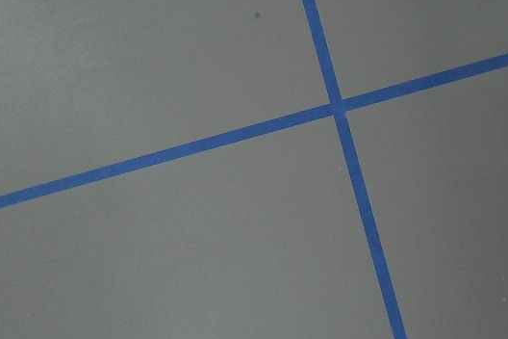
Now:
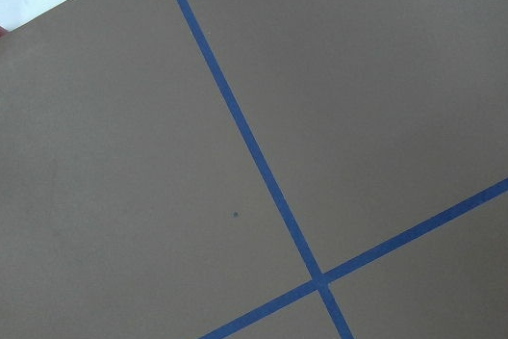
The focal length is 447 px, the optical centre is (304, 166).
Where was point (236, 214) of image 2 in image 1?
[258, 14]
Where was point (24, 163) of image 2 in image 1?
out of view
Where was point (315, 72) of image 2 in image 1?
out of view
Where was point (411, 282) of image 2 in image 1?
[436, 126]
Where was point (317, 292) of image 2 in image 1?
[332, 117]
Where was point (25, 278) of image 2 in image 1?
[5, 41]
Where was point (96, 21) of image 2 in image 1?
out of view
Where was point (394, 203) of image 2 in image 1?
[440, 38]
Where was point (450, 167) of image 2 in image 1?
out of view
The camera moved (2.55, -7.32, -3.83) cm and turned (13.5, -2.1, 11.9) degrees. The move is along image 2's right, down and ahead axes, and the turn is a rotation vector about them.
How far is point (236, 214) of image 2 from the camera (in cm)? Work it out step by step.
In image 1: (258, 14)
Lens distortion: small
With the camera's turn undone = (258, 14) rotated by (-13.5, 2.1, -11.9) degrees = (258, 135)
Disparity in y = 135 - 214 = -79 px
Pixels from centre = 135 - 166 = -31 px
Depth = (focal length * move down - pixels from centre * move ahead) / disparity = (447 * (-7.32) - (-31) * (-3.83)) / (-79) = (-3272.04 - 118.73) / (-79) = -3390.77 / (-79) = 42.9 cm
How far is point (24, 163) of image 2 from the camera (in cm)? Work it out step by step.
In image 1: out of view, so can't triangulate
Estimated depth: about 47.1 cm
